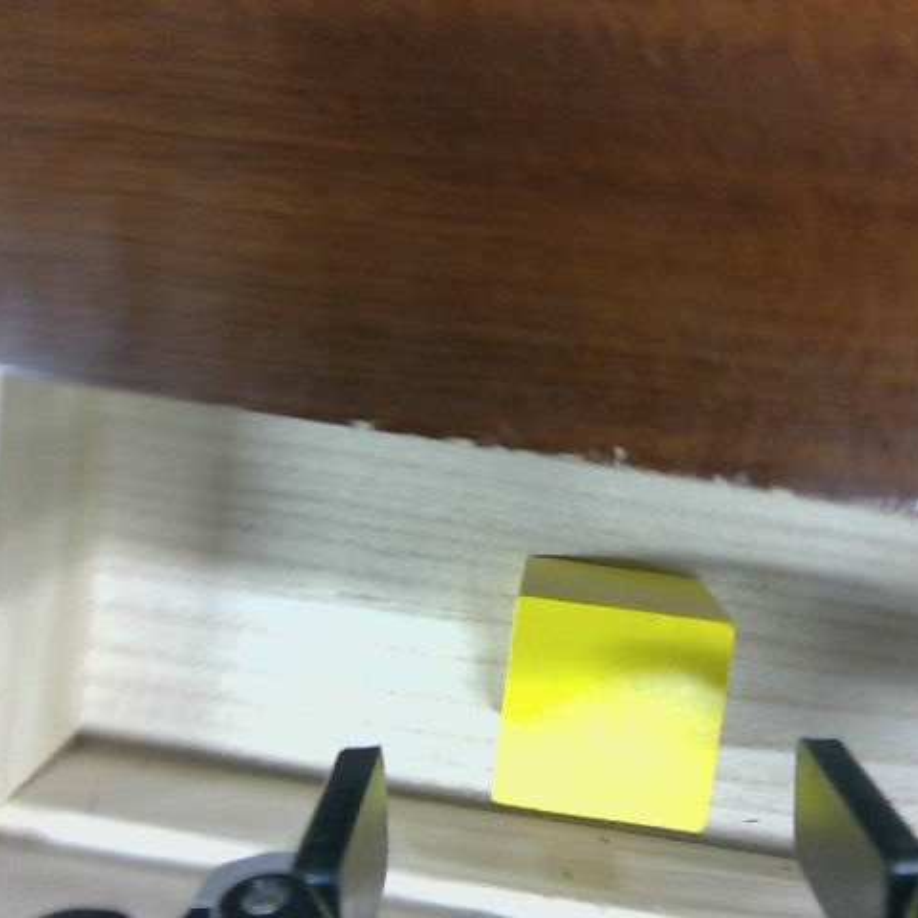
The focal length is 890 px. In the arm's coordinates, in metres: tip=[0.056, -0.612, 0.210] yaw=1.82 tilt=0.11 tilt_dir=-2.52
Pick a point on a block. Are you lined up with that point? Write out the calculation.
Block: at (620, 655)
Spot straight below the gripper: (582, 719)
Gap right in the picture ≈ 0.009 m
Gap up in the picture ≈ 0.014 m
Picture right, in the arm's axes = (cos(yaw), sin(yaw)) = (cos(1.82), sin(1.82)) = (-0.247, 0.969)
Picture up, in the arm's axes = (-sin(yaw), cos(yaw)) = (-0.969, -0.247)
Move = gap right × picture right + gap up × picture up = 0.009 × (-0.247, 0.969) + 0.014 × (-0.969, -0.247) = (-0.016, 0.005) m
New position = tip + move = (0.056, -0.612) + (-0.016, 0.005) = (0.040, -0.607) m
Length of the move = √((-0.016)² + 0.005²) = 0.017 m
Lined up (within 0.02 m)? 0.017 < 0.02, so yes
